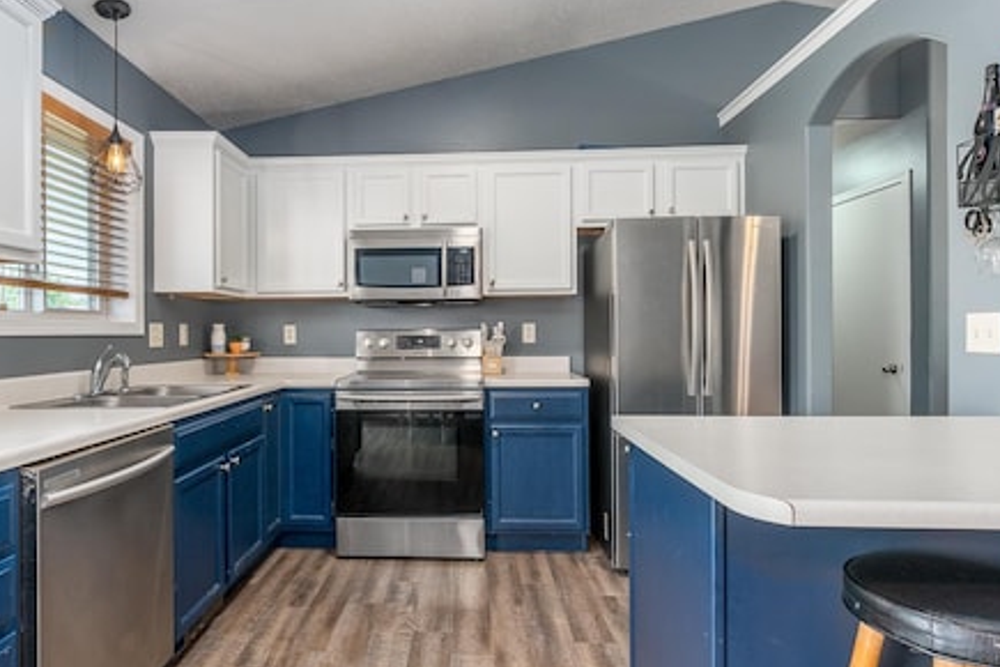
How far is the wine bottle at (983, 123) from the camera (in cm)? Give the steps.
Opposite edges: (992, 62), (979, 170)
Physical span: about 28.8 cm
Span in the image = sqrt((992 - 979)^2 + (170 - 62)^2) = 109 px
Focal length: about 620 px
Depth = focal length * physical span / span in the image = 620 * 28.8 / 109 = 163.8 cm
